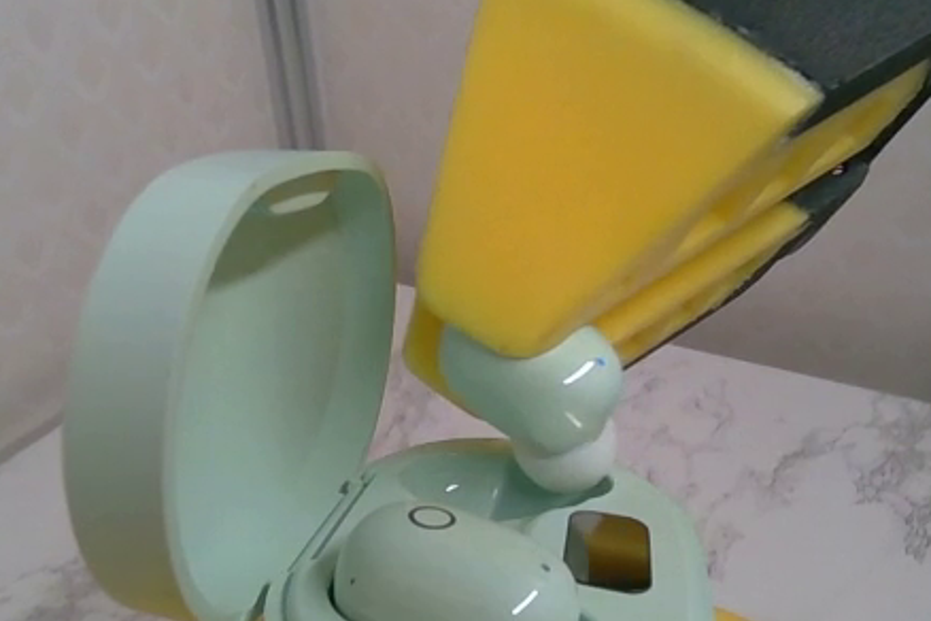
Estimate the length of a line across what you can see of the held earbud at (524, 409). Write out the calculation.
Actual size ≈ 1.6 cm
Edges: (464, 409), (613, 409)
Apparent size = 613 − 464 = 149 px
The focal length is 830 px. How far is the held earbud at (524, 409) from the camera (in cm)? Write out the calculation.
Depth = focal length × actual size ÷ apparent size = 830 × 1.6 ÷ 149 = 8.9 cm
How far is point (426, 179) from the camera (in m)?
0.827
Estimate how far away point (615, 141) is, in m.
0.077
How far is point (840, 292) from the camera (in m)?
0.692
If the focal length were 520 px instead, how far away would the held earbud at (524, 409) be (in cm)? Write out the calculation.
Depth = focal length × actual size ÷ apparent size = 520 × 1.6 ÷ 149 = 5.6 cm
